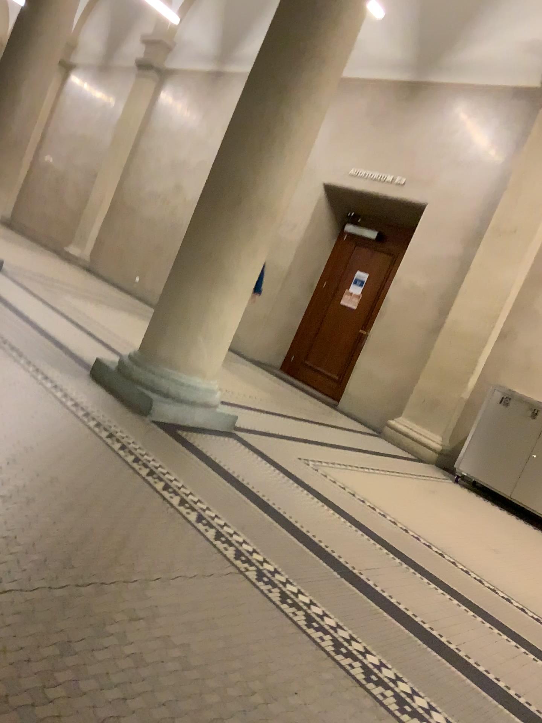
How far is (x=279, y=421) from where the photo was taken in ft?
15.4

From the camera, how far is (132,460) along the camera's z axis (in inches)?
103

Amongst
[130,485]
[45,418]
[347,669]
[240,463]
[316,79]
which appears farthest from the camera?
[316,79]

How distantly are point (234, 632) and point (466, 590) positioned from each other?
1.55 m

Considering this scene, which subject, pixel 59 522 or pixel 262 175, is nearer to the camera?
pixel 59 522

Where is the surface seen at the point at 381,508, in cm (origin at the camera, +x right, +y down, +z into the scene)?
(67, 93, 363)

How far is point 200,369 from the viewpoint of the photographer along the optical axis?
3.74 m

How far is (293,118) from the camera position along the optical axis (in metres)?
3.53

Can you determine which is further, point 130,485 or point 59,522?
point 130,485

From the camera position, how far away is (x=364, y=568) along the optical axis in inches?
101

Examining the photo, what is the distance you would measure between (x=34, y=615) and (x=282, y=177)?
2833 mm

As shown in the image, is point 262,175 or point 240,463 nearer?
point 240,463

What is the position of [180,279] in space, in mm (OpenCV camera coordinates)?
(-547, -452, 3676)

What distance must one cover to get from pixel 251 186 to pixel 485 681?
2.73 meters

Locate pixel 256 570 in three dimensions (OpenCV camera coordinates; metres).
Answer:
(-0.05, 0.76, 2.11)

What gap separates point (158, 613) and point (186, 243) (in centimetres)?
253

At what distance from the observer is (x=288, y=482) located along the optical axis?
10.8 ft

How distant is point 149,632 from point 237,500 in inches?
48.1

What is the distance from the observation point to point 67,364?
12.2ft

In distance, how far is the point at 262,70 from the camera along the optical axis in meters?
3.59

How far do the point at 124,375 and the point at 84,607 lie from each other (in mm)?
2200

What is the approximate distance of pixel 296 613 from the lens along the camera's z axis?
1.95 m

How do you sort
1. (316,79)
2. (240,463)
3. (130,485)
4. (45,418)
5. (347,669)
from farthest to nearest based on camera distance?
(316,79) → (240,463) → (45,418) → (130,485) → (347,669)
